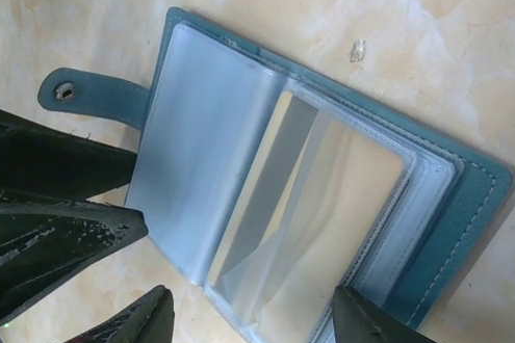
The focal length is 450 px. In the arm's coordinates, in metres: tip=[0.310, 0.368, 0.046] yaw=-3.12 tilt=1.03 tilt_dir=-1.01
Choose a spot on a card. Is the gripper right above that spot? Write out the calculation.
Card: at (335, 231)
Where the gripper would land: (293, 286)
Error right in the picture ≈ 0.018 m
Error up in the picture ≈ 0.022 m
Picture right, in the arm's axes = (cos(yaw), sin(yaw)) = (cos(-3.12), sin(-3.12)) = (-1.000, -0.022)
Picture up, in the arm's axes = (-sin(yaw), cos(yaw)) = (0.022, -1.000)
Move = error right × picture right + error up × picture up = 0.018 × (-1.000, -0.022) + 0.022 × (0.022, -1.000) = (-0.018, -0.022) m
Goal = tip + move = (0.310, 0.368) + (-0.018, -0.022) = (0.292, 0.346) m
Distance to move = √((-0.018)² + (-0.022)²) = 0.028 m
Lined up (within 0.02 m)? 0.028 ≥ 0.02, so no
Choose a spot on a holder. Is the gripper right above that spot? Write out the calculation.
Holder: at (464, 214)
Where the gripper would land: (293, 286)
Error right in the picture ≈ 0.059 m
Error up in the picture ≈ 0.027 m
Picture right, in the arm's axes = (cos(yaw), sin(yaw)) = (cos(-3.12), sin(-3.12)) = (-1.000, -0.022)
Picture up, in the arm's axes = (-sin(yaw), cos(yaw)) = (0.022, -1.000)
Move = error right × picture right + error up × picture up = 0.059 × (-1.000, -0.022) + 0.027 × (0.022, -1.000) = (-0.058, -0.028) m
Goal = tip + move = (0.310, 0.368) + (-0.058, -0.028) = (0.252, 0.340) m
Distance to move = √((-0.058)² + (-0.028)²) = 0.064 m
Lined up (within 0.02 m)? 0.064 ≥ 0.02, so no
